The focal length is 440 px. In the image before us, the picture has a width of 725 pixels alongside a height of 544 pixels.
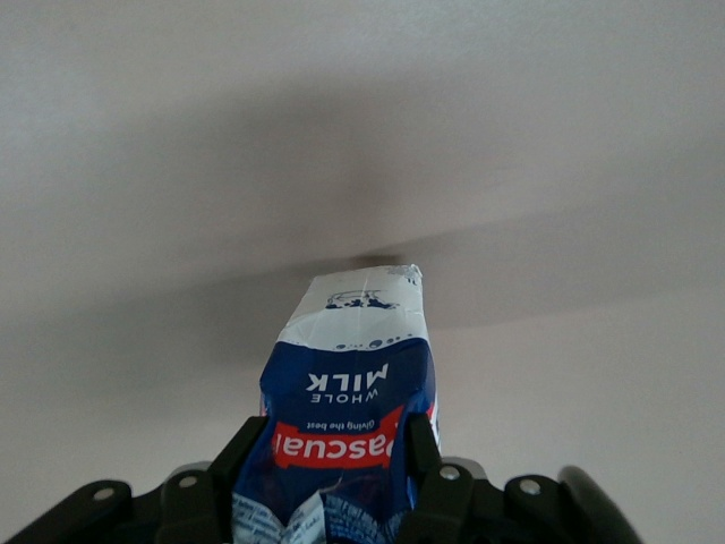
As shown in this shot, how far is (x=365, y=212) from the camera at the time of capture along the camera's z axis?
308 mm

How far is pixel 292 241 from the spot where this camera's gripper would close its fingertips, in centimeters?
18.1

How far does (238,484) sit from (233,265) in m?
0.228

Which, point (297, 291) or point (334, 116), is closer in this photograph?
point (334, 116)

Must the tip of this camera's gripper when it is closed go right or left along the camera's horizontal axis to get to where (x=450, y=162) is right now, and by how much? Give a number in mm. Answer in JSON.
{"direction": "right", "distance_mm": 67}

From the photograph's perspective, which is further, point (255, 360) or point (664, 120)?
point (255, 360)

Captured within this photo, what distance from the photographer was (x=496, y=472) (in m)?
0.425

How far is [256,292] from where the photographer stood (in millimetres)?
340

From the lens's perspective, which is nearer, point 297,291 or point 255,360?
point 297,291

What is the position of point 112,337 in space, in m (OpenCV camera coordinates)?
(-0.211, 0.053, 0.363)

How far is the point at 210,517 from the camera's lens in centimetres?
9.2

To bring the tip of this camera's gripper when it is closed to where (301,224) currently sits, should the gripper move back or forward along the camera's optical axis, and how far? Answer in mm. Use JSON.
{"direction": "forward", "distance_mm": 149}

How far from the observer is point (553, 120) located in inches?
10.87

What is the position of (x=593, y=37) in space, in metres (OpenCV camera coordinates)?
(0.134, -0.138, 0.255)

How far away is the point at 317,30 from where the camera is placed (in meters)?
0.257

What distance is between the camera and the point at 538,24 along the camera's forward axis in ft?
0.828

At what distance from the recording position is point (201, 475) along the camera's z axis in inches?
4.49

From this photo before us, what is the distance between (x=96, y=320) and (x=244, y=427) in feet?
0.905

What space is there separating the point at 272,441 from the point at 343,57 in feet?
0.736

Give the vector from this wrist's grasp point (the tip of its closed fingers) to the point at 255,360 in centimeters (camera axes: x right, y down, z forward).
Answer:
(-8.2, 1.4, 20.6)

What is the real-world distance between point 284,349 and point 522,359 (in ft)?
0.835

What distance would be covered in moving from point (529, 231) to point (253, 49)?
0.218 meters

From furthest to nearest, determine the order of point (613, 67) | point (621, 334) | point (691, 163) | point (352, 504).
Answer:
1. point (621, 334)
2. point (691, 163)
3. point (613, 67)
4. point (352, 504)

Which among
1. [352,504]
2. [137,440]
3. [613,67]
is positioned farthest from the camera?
[137,440]

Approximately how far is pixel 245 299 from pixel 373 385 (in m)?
0.218

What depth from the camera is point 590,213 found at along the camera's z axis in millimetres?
304

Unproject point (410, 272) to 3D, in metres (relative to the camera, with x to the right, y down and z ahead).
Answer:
(0.025, -0.001, 0.244)
